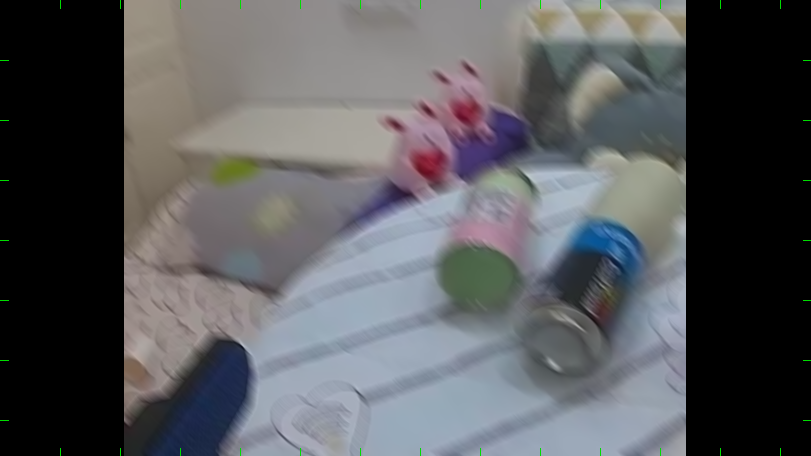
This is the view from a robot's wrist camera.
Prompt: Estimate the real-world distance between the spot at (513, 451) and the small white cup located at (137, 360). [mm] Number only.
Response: 920

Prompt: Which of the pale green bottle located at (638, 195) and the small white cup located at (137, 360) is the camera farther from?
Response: small white cup

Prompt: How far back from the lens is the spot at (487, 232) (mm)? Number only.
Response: 400

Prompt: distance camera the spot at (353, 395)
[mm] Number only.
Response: 353

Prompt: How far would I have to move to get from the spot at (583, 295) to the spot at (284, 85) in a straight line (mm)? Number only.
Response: 1643

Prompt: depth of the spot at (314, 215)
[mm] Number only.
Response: 1181

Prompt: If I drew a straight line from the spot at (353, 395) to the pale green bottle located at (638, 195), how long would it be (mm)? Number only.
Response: 279

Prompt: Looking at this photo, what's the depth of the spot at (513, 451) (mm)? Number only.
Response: 297

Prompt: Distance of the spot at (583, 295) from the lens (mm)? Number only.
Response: 327

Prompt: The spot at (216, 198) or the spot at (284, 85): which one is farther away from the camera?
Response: spot at (284, 85)

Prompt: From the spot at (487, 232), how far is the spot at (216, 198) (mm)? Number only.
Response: 1075

